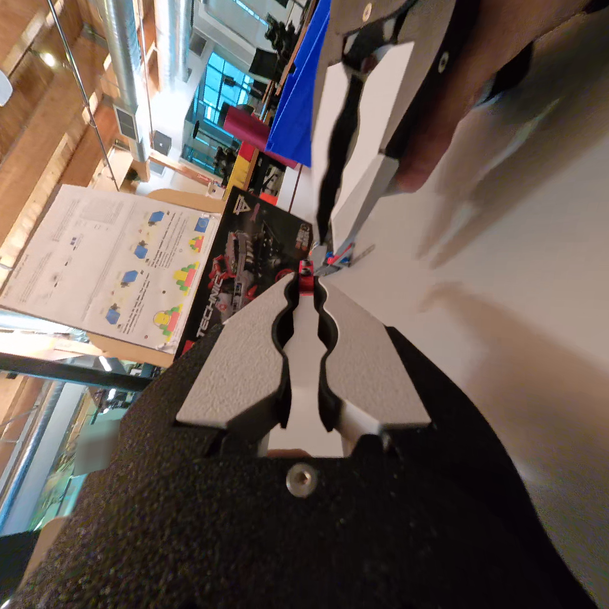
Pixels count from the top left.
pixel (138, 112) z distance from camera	443.2 cm
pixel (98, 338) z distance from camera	46.3 cm
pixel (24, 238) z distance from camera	410.0 cm
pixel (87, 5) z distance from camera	347.7 cm
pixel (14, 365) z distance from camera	64.6 cm
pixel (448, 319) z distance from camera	16.1 cm
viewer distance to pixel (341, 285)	29.3 cm
